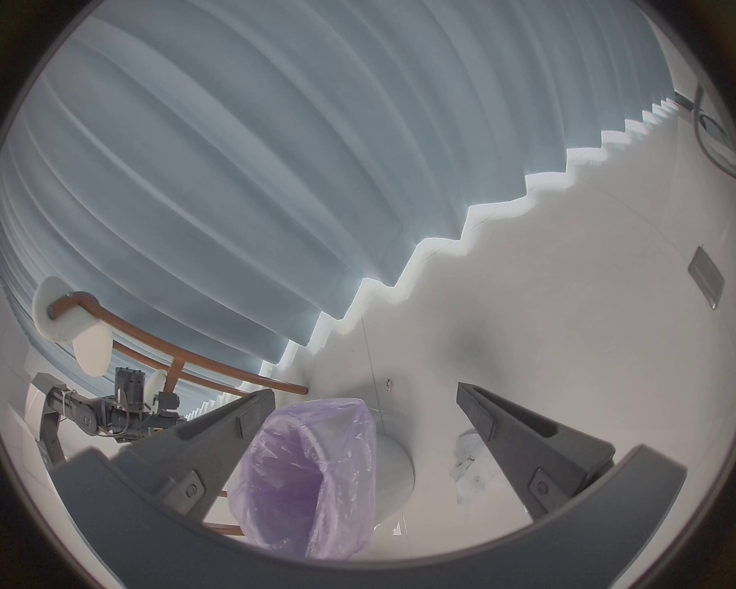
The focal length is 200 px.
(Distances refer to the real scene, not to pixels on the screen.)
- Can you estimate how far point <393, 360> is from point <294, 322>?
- Roughly 35.7 centimetres.
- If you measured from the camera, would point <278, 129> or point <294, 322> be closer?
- Point <278, 129> sits closer.
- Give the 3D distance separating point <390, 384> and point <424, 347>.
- About 12.1 centimetres apart.
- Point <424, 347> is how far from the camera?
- Point <424, 347> sits about 42.9 centimetres away.
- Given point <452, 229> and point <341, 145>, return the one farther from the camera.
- Looks like point <452, 229>.
